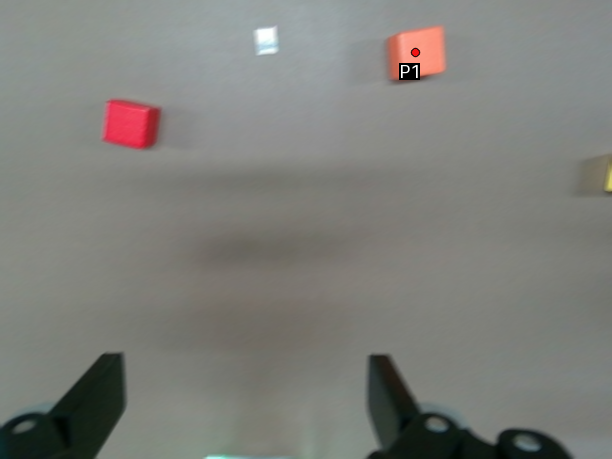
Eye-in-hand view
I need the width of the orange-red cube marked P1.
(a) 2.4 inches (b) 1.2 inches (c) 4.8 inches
(a) 2.4 inches
